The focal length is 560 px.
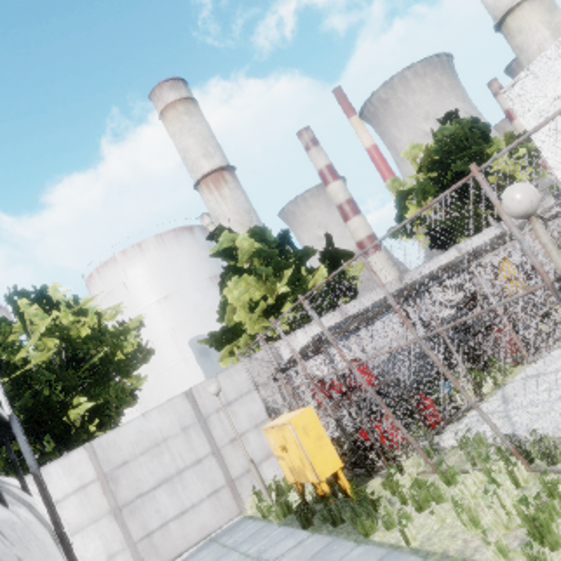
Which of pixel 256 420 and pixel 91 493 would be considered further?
pixel 256 420

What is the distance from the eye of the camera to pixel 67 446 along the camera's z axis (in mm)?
18570

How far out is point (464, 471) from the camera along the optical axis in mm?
9676

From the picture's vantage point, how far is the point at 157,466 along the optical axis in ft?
52.7

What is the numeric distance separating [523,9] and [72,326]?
2369 cm

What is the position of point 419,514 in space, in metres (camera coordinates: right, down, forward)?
(2.23, 3.65, 9.13)

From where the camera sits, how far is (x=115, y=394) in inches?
760

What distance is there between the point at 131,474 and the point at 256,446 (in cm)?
353

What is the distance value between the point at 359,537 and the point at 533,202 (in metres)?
7.15

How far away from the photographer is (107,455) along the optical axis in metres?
15.7

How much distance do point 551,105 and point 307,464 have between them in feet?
50.3

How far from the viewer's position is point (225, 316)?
65.7 feet

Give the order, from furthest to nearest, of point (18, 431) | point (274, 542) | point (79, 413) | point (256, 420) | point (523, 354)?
1. point (79, 413)
2. point (256, 420)
3. point (523, 354)
4. point (274, 542)
5. point (18, 431)

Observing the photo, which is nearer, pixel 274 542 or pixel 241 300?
pixel 274 542

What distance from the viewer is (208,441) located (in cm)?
1665

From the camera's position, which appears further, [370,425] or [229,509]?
[229,509]

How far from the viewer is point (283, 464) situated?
12.6 meters

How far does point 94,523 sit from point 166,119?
6392 centimetres

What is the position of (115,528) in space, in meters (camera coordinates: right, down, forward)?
(-4.17, 6.28, 15.42)

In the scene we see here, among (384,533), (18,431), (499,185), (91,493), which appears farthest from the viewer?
(499,185)

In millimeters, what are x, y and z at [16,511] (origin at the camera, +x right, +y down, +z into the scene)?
(-2148, 1861, 4966)

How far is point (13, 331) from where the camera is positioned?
61.9 ft

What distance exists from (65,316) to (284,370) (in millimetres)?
8729
